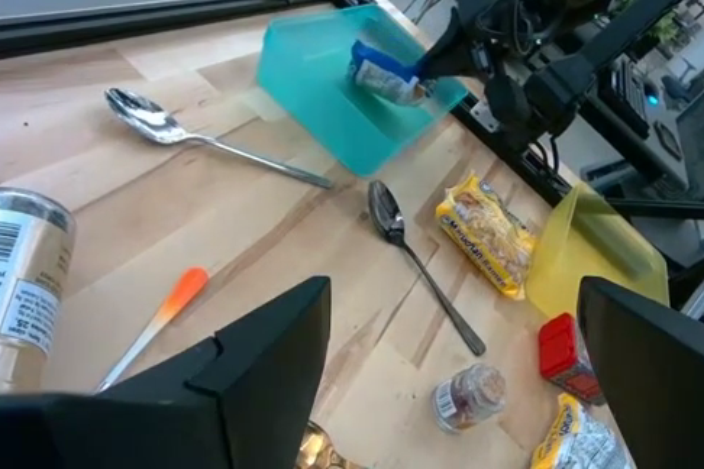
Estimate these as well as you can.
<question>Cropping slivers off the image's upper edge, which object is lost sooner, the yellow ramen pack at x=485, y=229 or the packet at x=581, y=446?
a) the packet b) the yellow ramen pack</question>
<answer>b) the yellow ramen pack</answer>
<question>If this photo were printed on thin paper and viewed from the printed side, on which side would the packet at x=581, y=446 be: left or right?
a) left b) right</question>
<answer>b) right</answer>
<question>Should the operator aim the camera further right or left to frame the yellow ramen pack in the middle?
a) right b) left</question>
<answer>a) right</answer>
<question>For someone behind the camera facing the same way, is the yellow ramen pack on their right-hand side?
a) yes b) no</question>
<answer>a) yes</answer>
